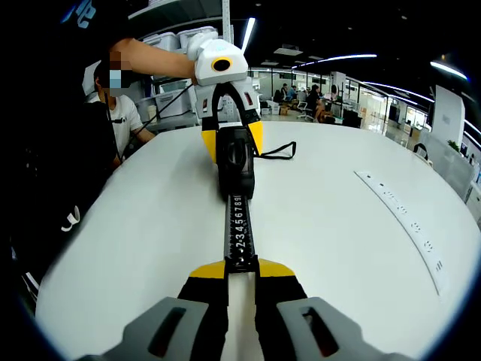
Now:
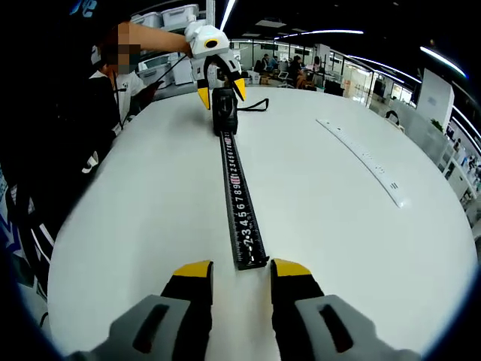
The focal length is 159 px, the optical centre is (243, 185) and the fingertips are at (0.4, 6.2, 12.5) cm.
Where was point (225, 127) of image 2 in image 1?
[237, 187]
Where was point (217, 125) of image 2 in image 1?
[224, 186]
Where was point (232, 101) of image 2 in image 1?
[246, 149]
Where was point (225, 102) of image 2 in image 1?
[235, 151]
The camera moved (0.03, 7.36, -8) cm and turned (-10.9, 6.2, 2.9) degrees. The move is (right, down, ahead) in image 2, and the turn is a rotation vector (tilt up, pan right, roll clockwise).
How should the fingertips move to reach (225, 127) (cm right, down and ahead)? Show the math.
In image 1: (237, 187)
Lens distortion: too large to triangulate
Estimated depth ≈ 26.9 cm
Right of the camera ≈ -3.1 cm
Down from the camera ≈ -10.3 cm
Offset = (right, down, depth) - fingertips = (-3.1, -10.3, 26.9) - (0.4, 6.2, 12.5) = (-3.5, -16.5, 14.4) cm
Is that point where the fingertips would close? no
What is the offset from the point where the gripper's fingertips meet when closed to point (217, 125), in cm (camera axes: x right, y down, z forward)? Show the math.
In image 1: (224, 186)
Lens distortion: too large to triangulate
Estimated depth ≈ 27.3 cm
Right of the camera ≈ -4.6 cm
Down from the camera ≈ -10.9 cm
Offset = (right, down, depth) - fingertips = (-4.6, -10.9, 27.3) - (0.4, 6.2, 12.5) = (-5.0, -17.1, 14.8) cm
Is that point where the fingertips would close? no
